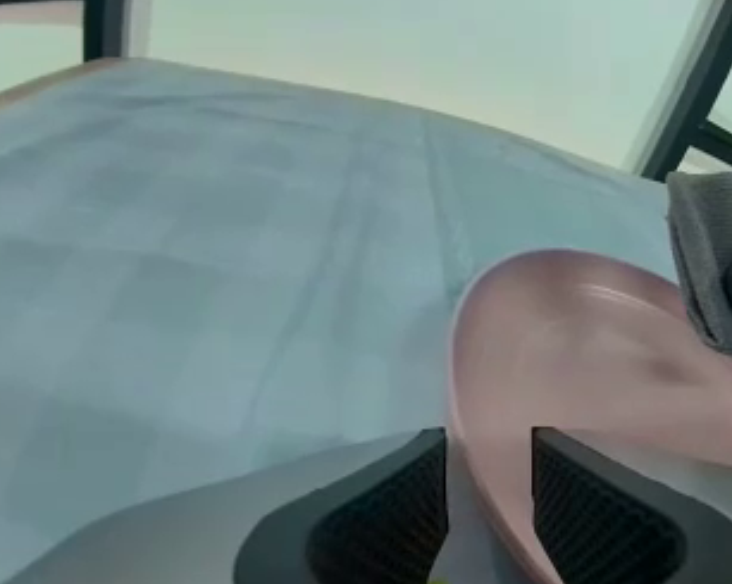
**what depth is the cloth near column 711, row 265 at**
116 mm

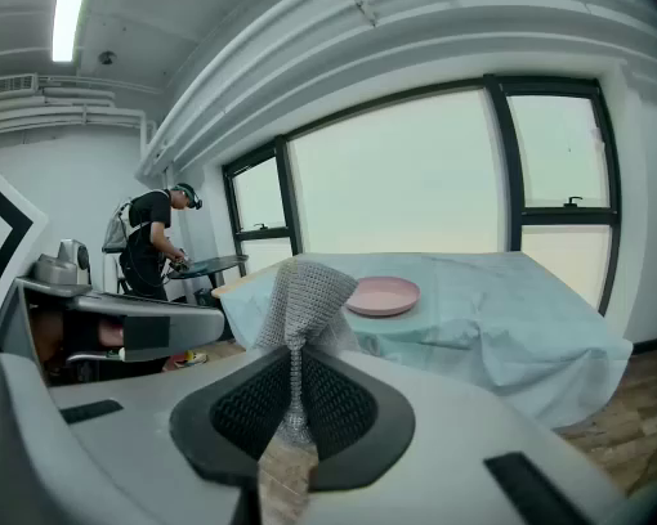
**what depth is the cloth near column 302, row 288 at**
111 mm

